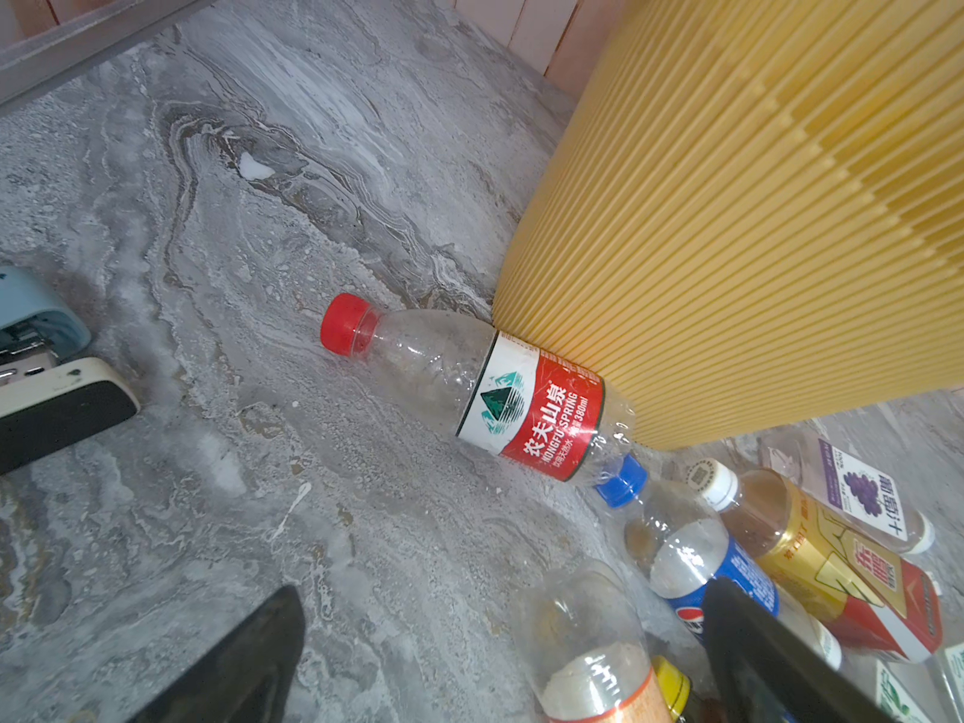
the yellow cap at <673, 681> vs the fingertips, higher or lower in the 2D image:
lower
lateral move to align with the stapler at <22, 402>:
left 6.9 in
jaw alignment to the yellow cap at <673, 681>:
right 3.7 in / down 6.0 in
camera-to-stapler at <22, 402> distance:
5.9 in
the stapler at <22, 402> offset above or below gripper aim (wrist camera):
up 0.5 in
